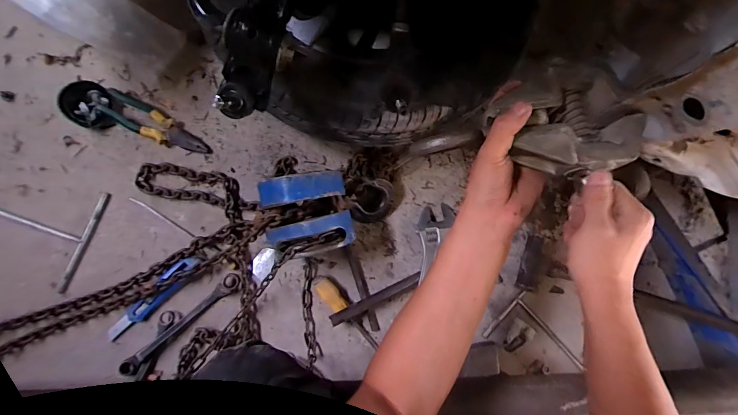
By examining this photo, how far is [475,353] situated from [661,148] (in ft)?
1.518

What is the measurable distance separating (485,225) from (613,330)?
14.3 cm

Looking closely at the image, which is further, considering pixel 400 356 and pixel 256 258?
pixel 256 258

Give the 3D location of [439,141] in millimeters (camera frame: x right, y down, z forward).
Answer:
(69, -64, 358)

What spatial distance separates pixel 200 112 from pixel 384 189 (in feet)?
1.264

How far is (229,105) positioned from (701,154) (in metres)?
0.517

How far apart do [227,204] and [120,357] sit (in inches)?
12.44

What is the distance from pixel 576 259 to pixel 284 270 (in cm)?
48.6

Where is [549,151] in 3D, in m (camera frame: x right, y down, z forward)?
(0.172, -0.053, 0.348)

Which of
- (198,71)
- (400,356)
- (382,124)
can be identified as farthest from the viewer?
(198,71)

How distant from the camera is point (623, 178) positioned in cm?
69.3

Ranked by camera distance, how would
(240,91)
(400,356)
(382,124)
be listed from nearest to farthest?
(400,356) → (240,91) → (382,124)

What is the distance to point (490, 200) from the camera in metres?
0.360

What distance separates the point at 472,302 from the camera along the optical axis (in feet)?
1.198

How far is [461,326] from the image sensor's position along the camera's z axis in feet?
1.185

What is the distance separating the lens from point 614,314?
329 millimetres

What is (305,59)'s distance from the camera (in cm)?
46.4

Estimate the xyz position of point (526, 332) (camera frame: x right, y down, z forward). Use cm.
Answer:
(30.2, 24.0, 70.4)

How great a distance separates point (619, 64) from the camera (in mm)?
395

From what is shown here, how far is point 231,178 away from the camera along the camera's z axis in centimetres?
68.4

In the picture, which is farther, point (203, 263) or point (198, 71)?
point (198, 71)

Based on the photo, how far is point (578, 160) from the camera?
34.8 centimetres

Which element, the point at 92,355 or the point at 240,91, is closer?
the point at 240,91
